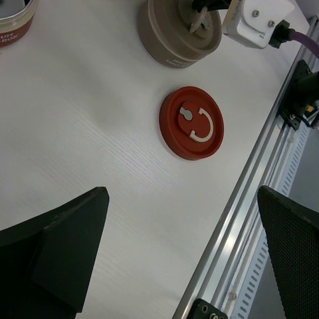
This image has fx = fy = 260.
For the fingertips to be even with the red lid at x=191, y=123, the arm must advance 21.7cm.
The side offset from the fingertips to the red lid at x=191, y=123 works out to 1.6cm to the right.
